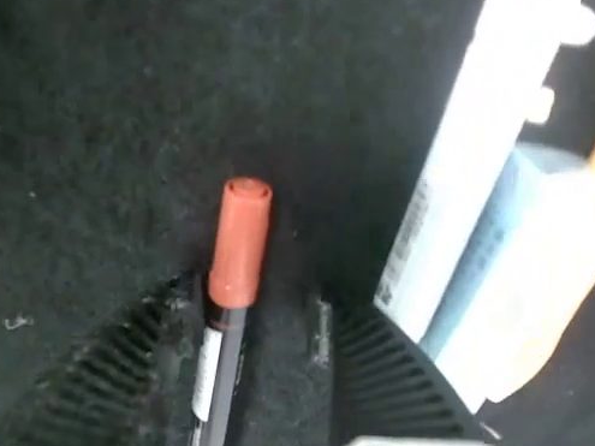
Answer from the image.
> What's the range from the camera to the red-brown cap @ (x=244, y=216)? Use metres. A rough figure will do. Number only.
0.11
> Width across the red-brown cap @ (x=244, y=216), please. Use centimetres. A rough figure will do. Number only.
1
